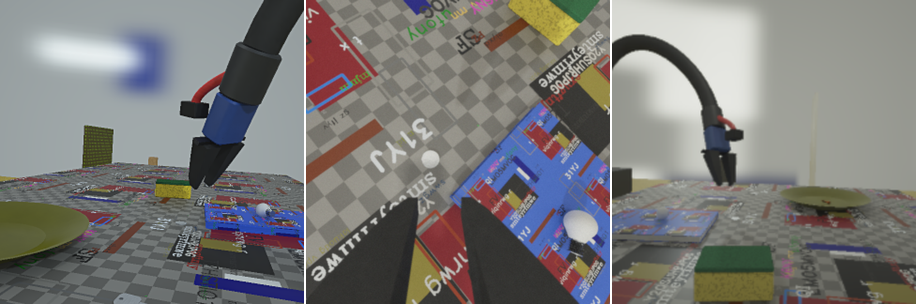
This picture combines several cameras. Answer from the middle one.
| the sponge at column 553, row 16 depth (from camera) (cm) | 22 |
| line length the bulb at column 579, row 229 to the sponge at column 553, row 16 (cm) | 24 |
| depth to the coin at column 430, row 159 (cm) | 17 |
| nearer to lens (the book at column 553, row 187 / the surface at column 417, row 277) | surface at column 417, row 277 |
